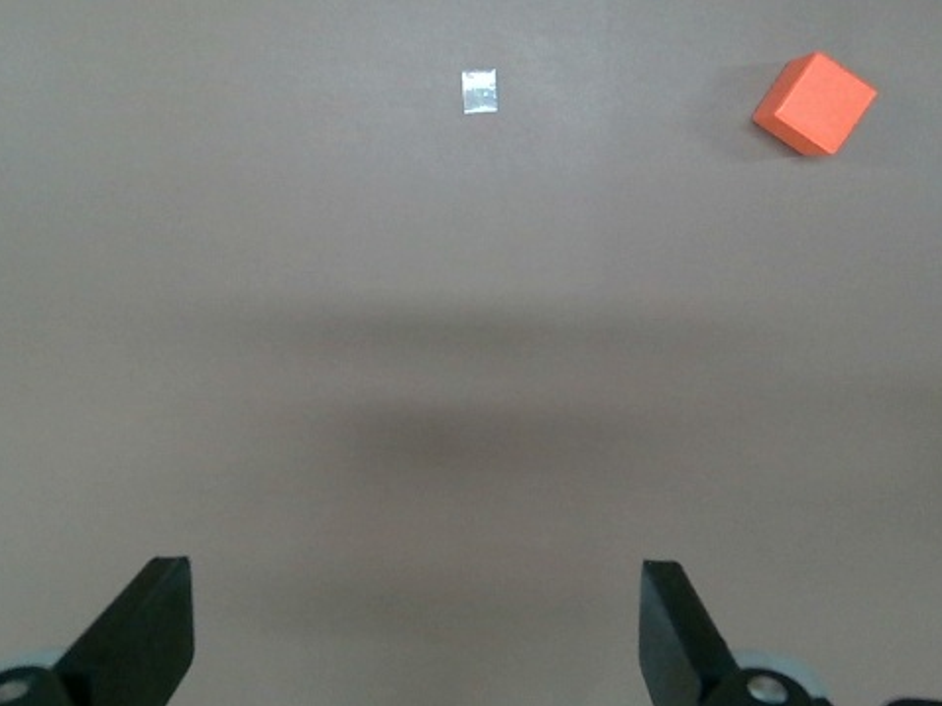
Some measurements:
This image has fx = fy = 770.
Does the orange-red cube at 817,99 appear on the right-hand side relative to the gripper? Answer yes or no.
Yes.

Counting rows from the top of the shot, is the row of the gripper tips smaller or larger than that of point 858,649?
Smaller.

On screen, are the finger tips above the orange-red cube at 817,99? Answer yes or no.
No.

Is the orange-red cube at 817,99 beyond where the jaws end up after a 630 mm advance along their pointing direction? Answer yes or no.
No.

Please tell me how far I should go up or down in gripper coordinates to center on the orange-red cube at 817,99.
157 mm up.

